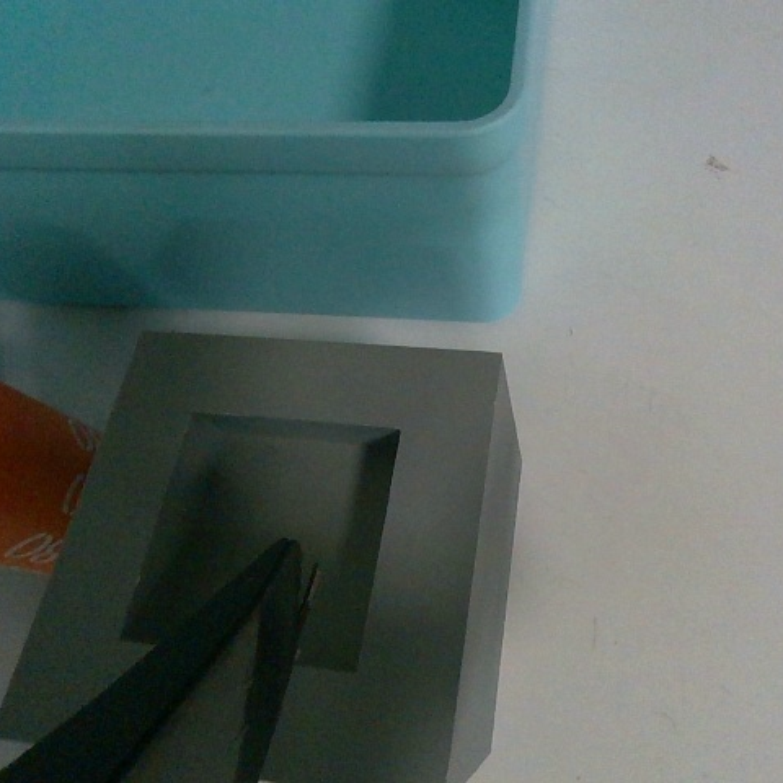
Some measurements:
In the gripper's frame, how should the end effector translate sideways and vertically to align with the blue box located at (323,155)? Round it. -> left 5 cm / up 4 cm
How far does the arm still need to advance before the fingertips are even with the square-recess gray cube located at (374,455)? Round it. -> roughly 5 cm
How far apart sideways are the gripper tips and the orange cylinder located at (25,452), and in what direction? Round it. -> left 13 cm
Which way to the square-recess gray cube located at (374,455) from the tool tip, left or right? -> left
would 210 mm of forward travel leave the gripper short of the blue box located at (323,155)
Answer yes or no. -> no
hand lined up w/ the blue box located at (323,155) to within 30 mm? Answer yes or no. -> no
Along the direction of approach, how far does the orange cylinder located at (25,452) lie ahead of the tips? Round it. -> roughly 6 cm
